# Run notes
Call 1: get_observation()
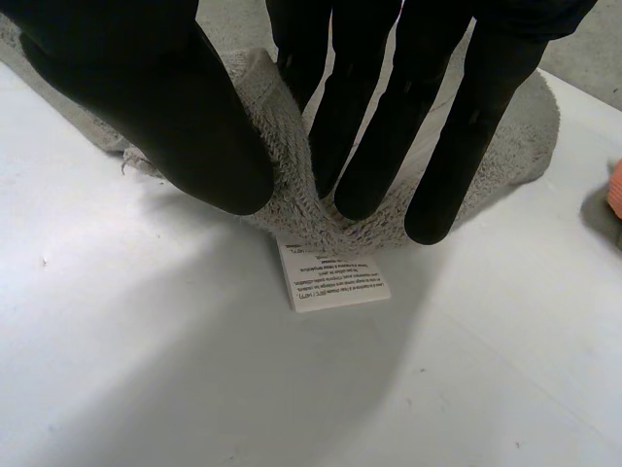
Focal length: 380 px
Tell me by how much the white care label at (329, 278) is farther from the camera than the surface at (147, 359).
0.039 metres
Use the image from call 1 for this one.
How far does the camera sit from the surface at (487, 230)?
0.213 metres
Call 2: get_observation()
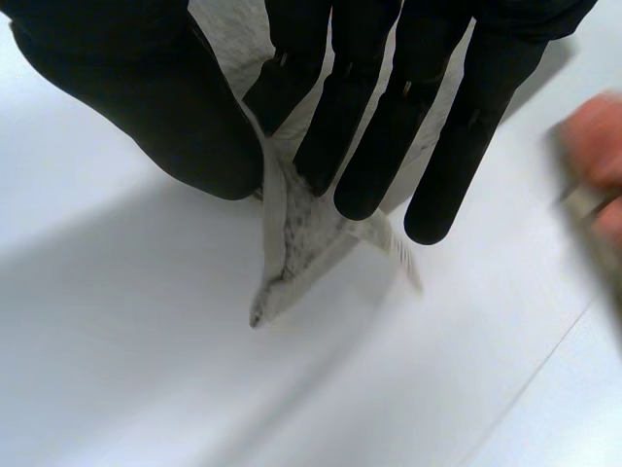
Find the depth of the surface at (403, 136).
0.127 metres
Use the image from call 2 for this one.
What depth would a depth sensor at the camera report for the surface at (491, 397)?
0.225 metres
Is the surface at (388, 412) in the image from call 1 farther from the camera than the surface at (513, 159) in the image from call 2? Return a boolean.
false
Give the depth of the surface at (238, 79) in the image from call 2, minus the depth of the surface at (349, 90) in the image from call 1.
0.076 metres
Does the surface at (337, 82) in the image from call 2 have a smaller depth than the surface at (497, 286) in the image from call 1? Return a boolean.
true
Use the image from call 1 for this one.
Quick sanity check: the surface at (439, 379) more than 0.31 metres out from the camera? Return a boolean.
false
